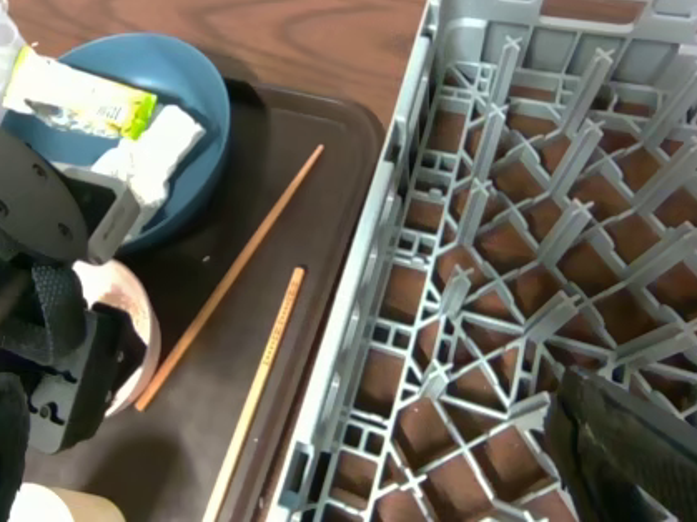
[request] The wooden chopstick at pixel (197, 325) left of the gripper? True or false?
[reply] True
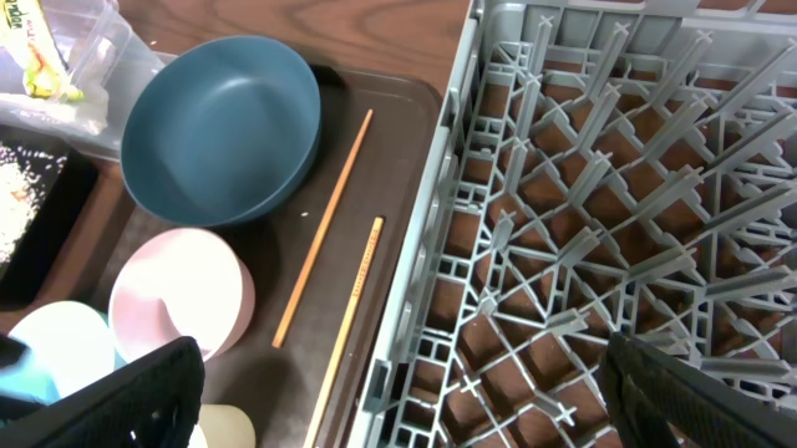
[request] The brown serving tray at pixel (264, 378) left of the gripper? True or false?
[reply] True
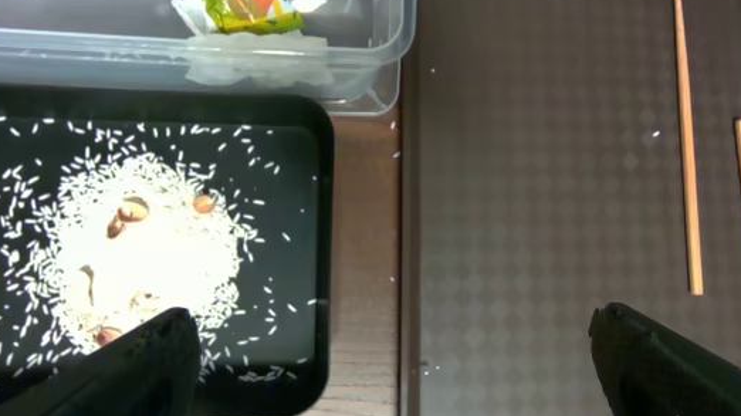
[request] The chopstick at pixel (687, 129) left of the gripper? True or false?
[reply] False
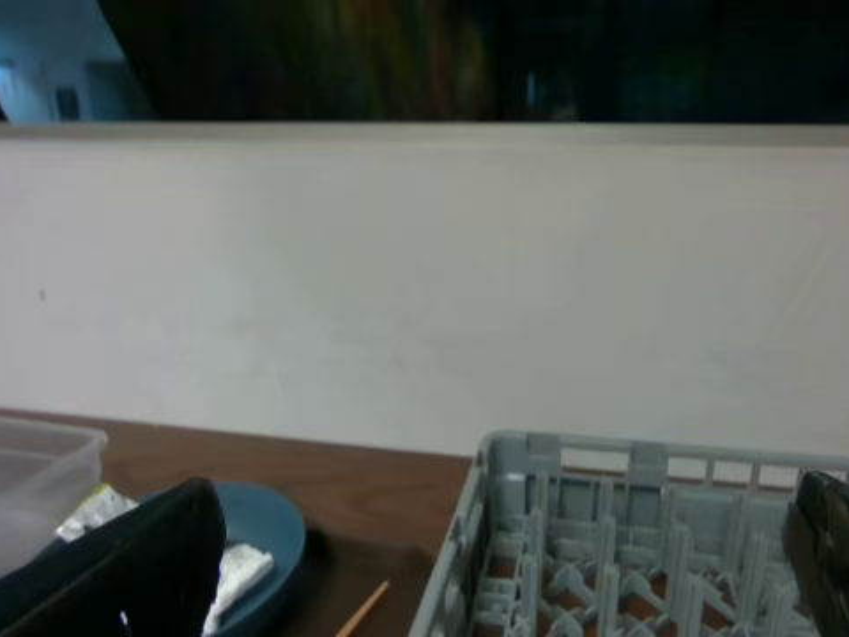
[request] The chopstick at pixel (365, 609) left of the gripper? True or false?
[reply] True
